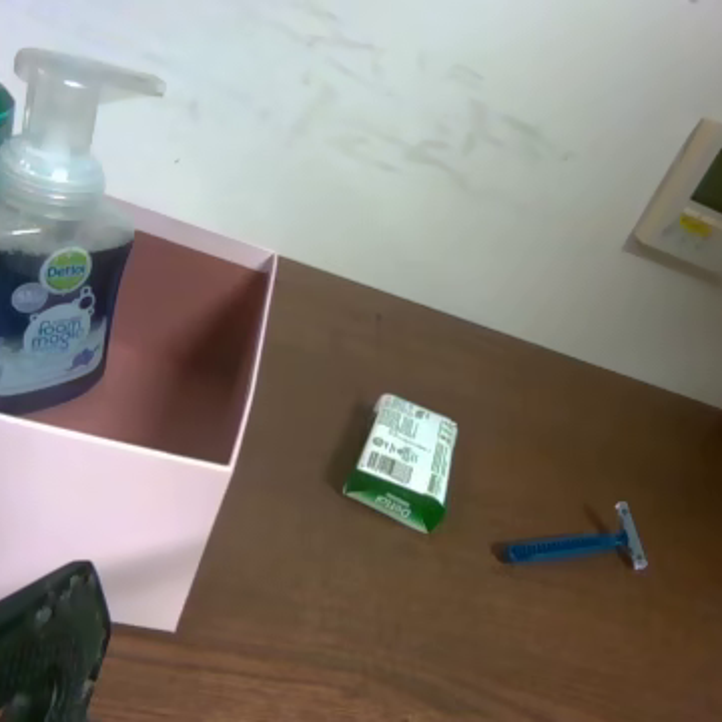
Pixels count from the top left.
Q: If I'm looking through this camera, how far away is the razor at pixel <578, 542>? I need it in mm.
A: 412 mm
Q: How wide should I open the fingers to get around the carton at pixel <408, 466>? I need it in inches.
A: 2.1 in
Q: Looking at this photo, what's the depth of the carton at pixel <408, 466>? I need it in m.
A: 0.371 m
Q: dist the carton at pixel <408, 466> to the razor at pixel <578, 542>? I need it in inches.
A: 5.0 in
